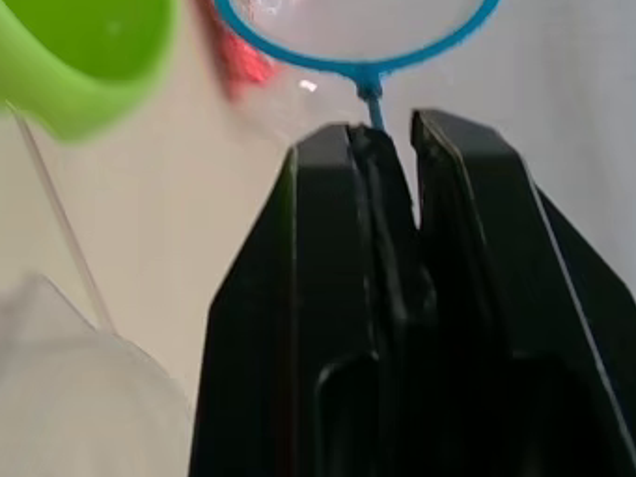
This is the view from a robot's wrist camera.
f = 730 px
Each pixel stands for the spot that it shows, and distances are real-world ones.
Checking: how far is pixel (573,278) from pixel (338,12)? 12.5 cm.
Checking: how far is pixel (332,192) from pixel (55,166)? 26.7 cm.
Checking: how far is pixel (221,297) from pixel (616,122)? 63.8 cm.
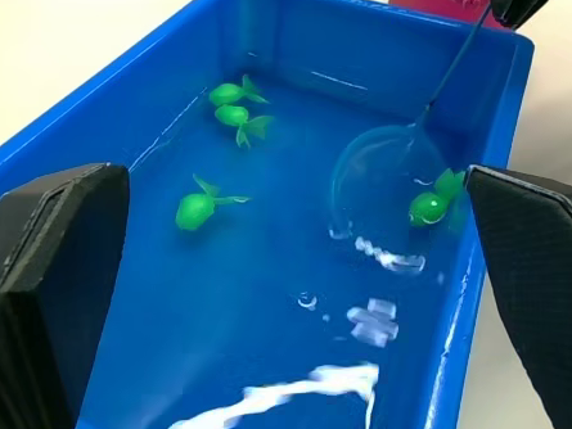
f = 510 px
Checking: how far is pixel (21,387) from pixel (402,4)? 33.9 cm.
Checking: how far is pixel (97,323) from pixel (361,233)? 20.2 cm.
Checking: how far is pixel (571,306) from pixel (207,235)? 20.7 cm.
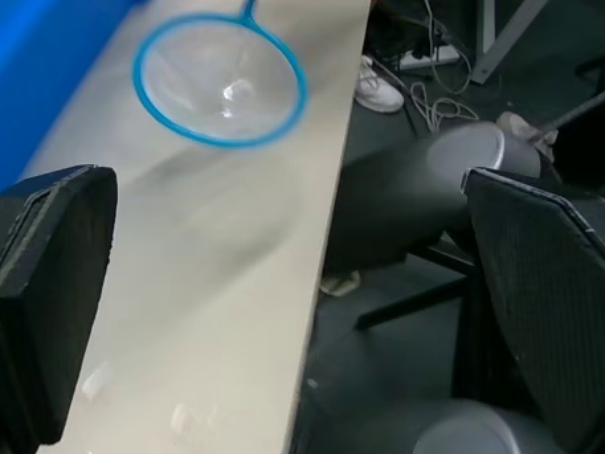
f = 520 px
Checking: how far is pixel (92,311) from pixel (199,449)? 13.0 cm.
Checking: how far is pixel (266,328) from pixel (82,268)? 15.5 cm.
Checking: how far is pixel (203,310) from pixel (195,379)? 3.0 cm.
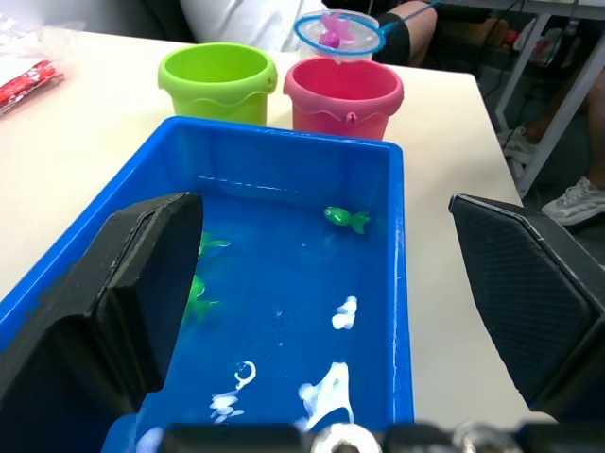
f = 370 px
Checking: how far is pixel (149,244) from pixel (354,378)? 18.9 cm.
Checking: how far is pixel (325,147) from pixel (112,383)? 26.5 cm.
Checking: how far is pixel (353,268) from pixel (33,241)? 25.8 cm.
